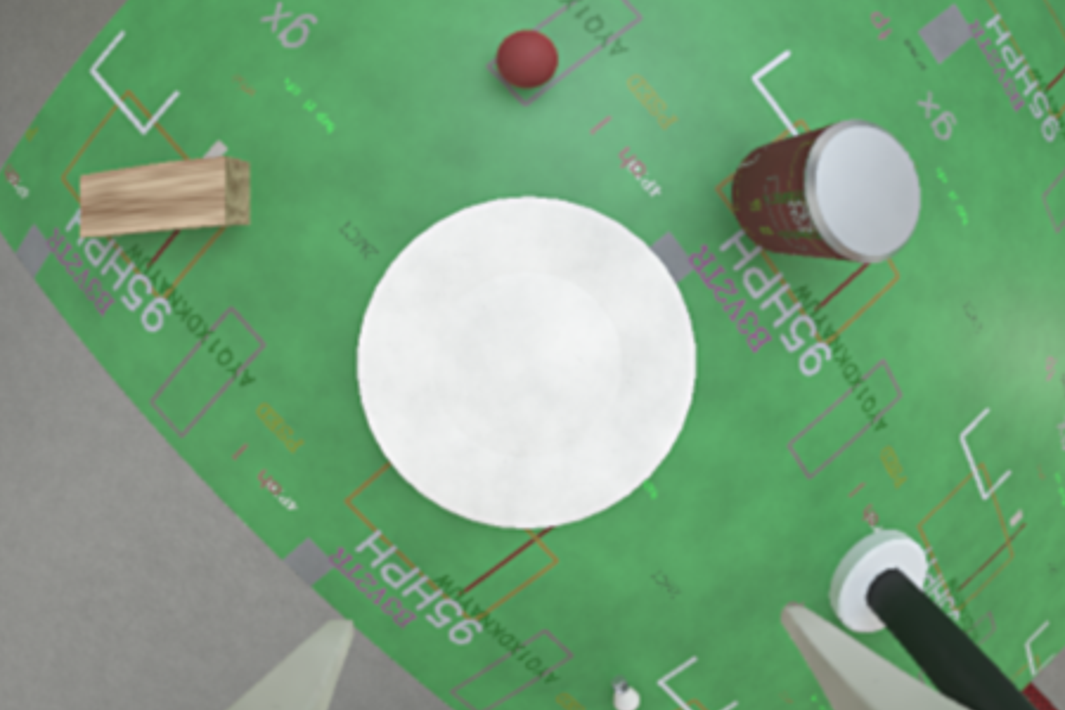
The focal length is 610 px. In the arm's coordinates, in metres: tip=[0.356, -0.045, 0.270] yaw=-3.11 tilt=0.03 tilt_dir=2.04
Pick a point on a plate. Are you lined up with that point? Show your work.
Plate: pixel (526, 363)
Spot straight below the gripper: (524, 367)
Offset right in the image ~ 0.001 m
Offset up in the image ~ 0.003 m
Image right, in the arm's axes = (cos(yaw), sin(yaw)) = (cos(-3.11), sin(-3.11)) = (-1.000, -0.032)
Image up, in the arm's axes = (-sin(yaw), cos(yaw)) = (0.032, -1.000)
Move = offset right * image right + offset up * image up = 0.001 * (-1.000, -0.032) + 0.003 * (0.032, -1.000) = (-0.001, -0.003) m
New position = tip + move = (0.356, -0.045) + (-0.001, -0.003) = (0.355, -0.048) m
Distance to move = sqrt((-0.001)**2 + (-0.003)**2) = 0.003 m
Lined up (within 0.02 m)? 0.003 < 0.02, so yes
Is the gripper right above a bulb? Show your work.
Bulb: pixel (623, 694)
Spot straight below the gripper: (524, 367)
Offset right in the image ~ 0.080 m
Offset up in the image ~ -0.260 m
Image right, in the arm's axes = (cos(yaw), sin(yaw)) = (cos(-3.11), sin(-3.11)) = (-1.000, -0.032)
Image up, in the arm's axes = (-sin(yaw), cos(yaw)) = (0.032, -1.000)
Move = offset right * image right + offset up * image up = 0.080 * (-1.000, -0.032) + (-0.260) * (0.032, -1.000) = (-0.088, 0.257) m
New position = tip + move = (0.356, -0.045) + (-0.088, 0.257) = (0.268, 0.212) m
Distance to move = sqrt((-0.088)**2 + 0.257**2) = 0.272 m
Lined up (within 0.02 m)? 0.272 >= 0.02, so no
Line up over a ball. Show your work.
Ball: pixel (526, 57)
Spot straight below the gripper: (524, 367)
Offset right in the image ~ 0.003 m
Offset up in the image ~ 0.186 m
Image right, in the arm's axes = (cos(yaw), sin(yaw)) = (cos(-3.11), sin(-3.11)) = (-1.000, -0.032)
Image up, in the arm's axes = (-sin(yaw), cos(yaw)) = (0.032, -1.000)
Move = offset right * image right + offset up * image up = 0.003 * (-1.000, -0.032) + 0.186 * (0.032, -1.000) = (0.003, -0.186) m
New position = tip + move = (0.356, -0.045) + (0.003, -0.186) = (0.359, -0.231) m
Distance to move = sqrt(0.003**2 + (-0.186)**2) = 0.186 m
Already lined up (within 0.02 m)? 0.186 >= 0.02, so no
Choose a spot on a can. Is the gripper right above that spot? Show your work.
Can: pixel (829, 195)
Spot straight below the gripper: (524, 367)
Offset right in the image ~ 0.144 m
Offset up in the image ~ 0.108 m
Image right, in the arm's axes = (cos(yaw), sin(yaw)) = (cos(-3.11), sin(-3.11)) = (-1.000, -0.032)
Image up, in the arm's axes = (-sin(yaw), cos(yaw)) = (0.032, -1.000)
Move = offset right * image right + offset up * image up = 0.144 * (-1.000, -0.032) + 0.108 * (0.032, -1.000) = (-0.141, -0.113) m
New position = tip + move = (0.356, -0.045) + (-0.141, -0.113) = (0.215, -0.158) m
Distance to move = sqrt((-0.141)**2 + (-0.113)**2) = 0.181 m
Lined up (within 0.02 m)? 0.181 >= 0.02, so no
